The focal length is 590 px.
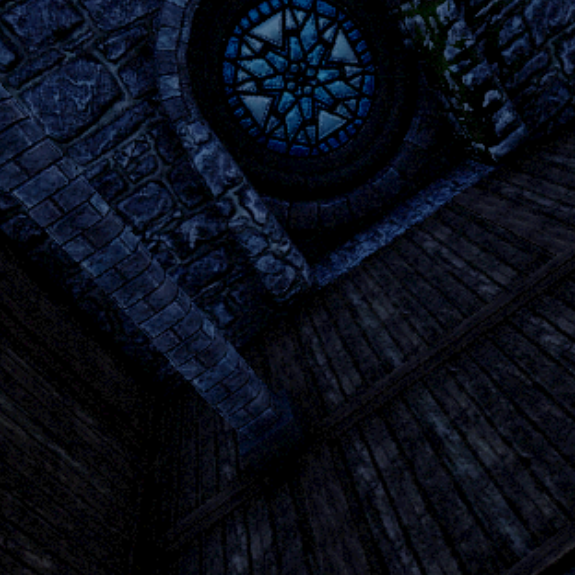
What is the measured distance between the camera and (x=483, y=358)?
186 inches

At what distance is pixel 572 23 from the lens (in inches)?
277

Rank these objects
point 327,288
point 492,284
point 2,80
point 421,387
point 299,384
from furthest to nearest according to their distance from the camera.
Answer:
point 327,288 > point 2,80 > point 299,384 > point 492,284 > point 421,387

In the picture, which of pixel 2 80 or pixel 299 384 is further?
pixel 2 80

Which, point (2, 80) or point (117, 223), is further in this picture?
point (2, 80)

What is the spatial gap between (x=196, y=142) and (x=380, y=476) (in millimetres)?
4244

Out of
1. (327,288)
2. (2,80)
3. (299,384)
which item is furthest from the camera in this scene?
(327,288)

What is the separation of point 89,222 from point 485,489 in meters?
3.26

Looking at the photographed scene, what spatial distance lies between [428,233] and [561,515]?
457 cm

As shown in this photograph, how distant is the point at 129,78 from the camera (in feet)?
22.2

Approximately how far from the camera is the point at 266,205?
8.04 m

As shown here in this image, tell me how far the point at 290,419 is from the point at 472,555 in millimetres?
2091

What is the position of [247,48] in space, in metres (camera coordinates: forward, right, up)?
(7.83, -0.44, 3.04)

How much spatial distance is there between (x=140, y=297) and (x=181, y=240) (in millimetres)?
2794

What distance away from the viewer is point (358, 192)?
8.34 m

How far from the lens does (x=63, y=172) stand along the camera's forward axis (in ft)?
14.3

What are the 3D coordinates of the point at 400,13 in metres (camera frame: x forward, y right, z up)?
(7.35, 1.46, 3.44)

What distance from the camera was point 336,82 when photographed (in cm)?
807

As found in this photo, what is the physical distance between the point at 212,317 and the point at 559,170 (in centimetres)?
462

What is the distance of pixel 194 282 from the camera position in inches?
299

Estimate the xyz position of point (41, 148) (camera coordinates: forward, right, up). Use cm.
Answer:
(428, -156, 91)

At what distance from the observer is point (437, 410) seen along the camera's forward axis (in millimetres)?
4590

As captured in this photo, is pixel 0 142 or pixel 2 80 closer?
pixel 0 142
